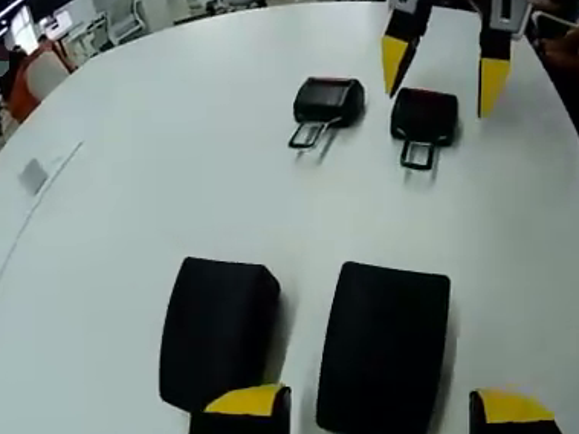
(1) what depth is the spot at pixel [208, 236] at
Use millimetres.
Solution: 208 mm.
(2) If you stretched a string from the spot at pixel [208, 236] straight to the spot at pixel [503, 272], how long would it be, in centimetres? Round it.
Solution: 18 cm.
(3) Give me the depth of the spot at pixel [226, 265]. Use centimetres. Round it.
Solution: 15 cm.
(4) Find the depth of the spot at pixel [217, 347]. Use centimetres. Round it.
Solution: 13 cm.
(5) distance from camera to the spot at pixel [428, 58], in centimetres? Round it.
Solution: 32 cm.
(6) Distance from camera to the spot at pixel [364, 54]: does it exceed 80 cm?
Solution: No.
